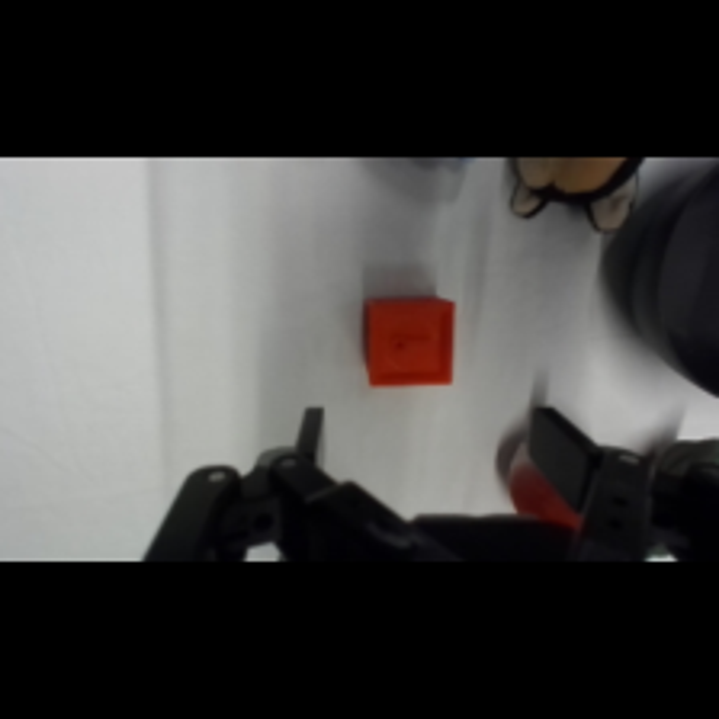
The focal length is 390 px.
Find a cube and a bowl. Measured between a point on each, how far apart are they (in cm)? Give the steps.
Cube: at (406, 341), depth ~ 25.2 cm
Bowl: at (675, 264), depth ~ 26.7 cm
Offset across the image ~ 19.5 cm
Depth offset = 26.7 - 25.2 = 1.5 cm
Total distance = sqrt(offset across the image**2 + depth offset**2) = sqrt(19.5**2 + 1.5**2) = 19.6 cm
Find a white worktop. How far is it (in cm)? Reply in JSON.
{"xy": [194, 322], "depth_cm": 30.0}
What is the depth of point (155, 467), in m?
0.33
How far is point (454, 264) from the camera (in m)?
0.29
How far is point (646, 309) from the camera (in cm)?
25.0
